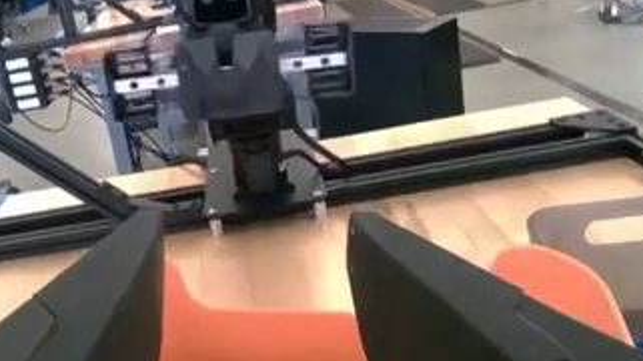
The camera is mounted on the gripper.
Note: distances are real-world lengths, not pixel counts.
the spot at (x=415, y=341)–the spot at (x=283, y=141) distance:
64.1 centimeters
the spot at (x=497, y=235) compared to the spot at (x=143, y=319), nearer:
the spot at (x=143, y=319)
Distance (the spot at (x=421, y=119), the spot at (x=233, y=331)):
214.8 centimeters
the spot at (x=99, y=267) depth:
7.7 centimeters
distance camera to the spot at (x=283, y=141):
72.3 centimeters
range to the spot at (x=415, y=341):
8.7 centimeters
